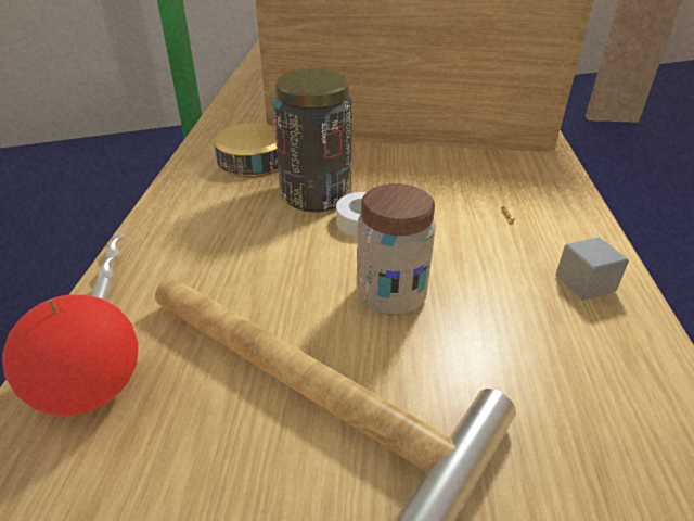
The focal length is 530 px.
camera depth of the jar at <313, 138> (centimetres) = 50.2
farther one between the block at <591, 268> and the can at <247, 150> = can
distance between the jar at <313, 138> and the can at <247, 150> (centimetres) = 12.6
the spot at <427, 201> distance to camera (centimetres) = 39.5
